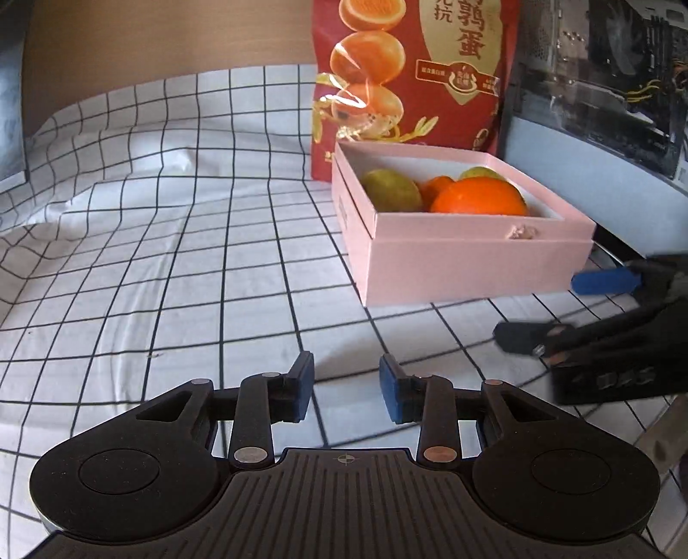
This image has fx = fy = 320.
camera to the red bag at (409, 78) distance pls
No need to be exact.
approx. 32 cm
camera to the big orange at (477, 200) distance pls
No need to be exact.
approx. 20 cm
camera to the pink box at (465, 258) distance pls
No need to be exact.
approx. 20 cm
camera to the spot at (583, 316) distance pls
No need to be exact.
approx. 21 cm
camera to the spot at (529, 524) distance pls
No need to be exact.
approx. 4 cm
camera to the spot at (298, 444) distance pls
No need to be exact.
approx. 14 cm
